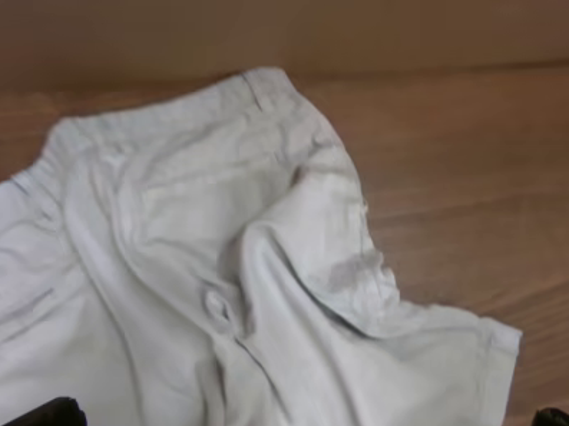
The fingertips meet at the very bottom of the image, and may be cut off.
Operator: To center the gripper on the shorts at [156, 281], go left or right?
Robot: Compared with the jaws, the shorts at [156, 281] are off to the left.
Operator: In this picture, how far from the camera is the shorts at [156, 281]?
Robot: The shorts at [156, 281] lie at roughly 16.4 in from the camera.
